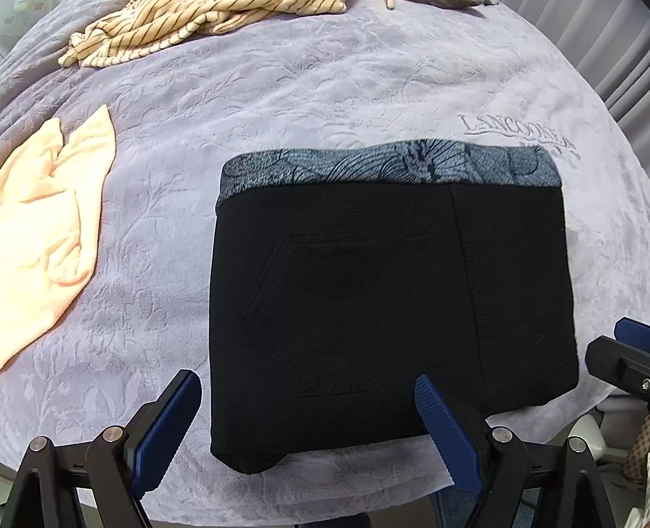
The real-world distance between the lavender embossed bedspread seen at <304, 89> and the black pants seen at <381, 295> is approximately 27.0 centimetres.
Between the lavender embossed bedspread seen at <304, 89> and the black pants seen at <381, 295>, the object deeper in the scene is the lavender embossed bedspread.
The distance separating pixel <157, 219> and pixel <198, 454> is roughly 21.3 centimetres.
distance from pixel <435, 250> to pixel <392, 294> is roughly 4.2 centimetres
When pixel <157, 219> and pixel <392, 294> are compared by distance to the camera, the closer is pixel <392, 294>.
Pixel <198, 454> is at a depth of 17.7 centimetres.
